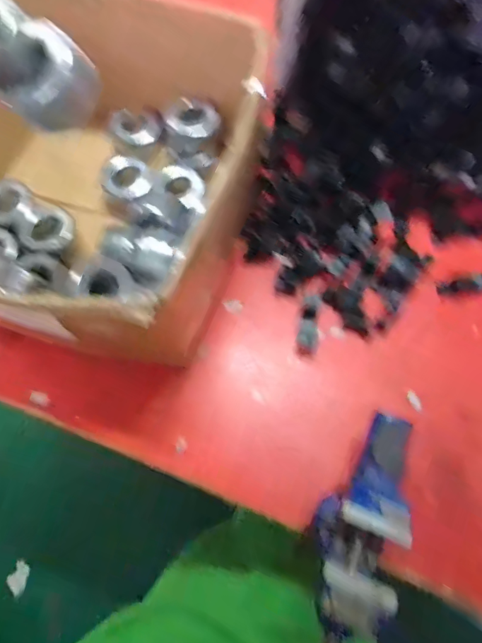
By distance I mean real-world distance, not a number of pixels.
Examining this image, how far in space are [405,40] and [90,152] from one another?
413mm

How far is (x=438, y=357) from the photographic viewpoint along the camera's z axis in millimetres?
496

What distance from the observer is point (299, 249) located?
0.538m

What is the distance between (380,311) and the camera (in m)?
0.514

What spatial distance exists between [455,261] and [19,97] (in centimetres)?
46.9

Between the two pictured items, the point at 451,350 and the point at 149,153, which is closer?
the point at 451,350

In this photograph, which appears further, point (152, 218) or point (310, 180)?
point (310, 180)

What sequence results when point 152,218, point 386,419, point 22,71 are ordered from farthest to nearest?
point 152,218
point 386,419
point 22,71

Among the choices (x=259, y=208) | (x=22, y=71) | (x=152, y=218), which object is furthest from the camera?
(x=259, y=208)

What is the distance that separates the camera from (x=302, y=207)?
54.5 cm

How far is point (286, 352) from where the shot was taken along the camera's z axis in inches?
20.23

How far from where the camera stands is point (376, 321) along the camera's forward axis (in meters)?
0.512

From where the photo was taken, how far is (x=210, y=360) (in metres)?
0.513

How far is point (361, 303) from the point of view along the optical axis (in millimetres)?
521

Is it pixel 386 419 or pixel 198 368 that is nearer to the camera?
pixel 386 419

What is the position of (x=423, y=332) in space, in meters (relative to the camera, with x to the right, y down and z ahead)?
(0.200, 0.012, 0.498)

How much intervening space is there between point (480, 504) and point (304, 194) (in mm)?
384

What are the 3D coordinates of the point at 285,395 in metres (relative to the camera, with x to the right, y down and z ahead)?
(0.049, 0.080, 0.496)

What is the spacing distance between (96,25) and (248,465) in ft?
1.676

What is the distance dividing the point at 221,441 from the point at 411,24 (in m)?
0.543

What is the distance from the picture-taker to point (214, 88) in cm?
54.9

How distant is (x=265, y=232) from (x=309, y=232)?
0.052 meters

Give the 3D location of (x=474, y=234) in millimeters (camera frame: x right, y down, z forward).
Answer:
(281, -105, 548)
